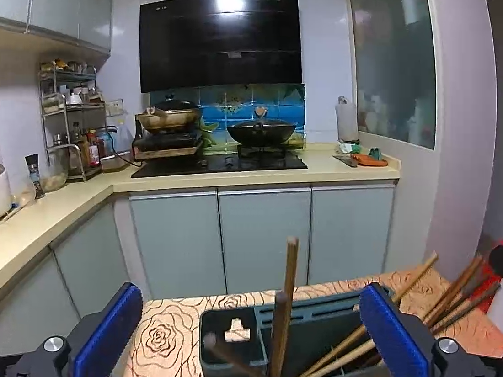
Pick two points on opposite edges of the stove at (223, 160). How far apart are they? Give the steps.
Real size ≈ 75.8 cm
Endpoints: (142, 165), (298, 157)
Size in pixels = sqrt((298 - 142)^2 + (165 - 157)^2) = 156 px
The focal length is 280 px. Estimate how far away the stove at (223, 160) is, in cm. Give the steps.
Depth = focal length * real size / size in pixels = 280 * 75.8 / 156 = 136.1 cm
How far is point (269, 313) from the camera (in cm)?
26.4
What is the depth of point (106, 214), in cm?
101.6
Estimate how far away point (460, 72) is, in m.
0.659
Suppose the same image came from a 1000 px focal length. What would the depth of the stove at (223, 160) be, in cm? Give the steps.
Depth = focal length * real size / size in pixels = 1000 * 75.8 / 156 = 485.9 cm
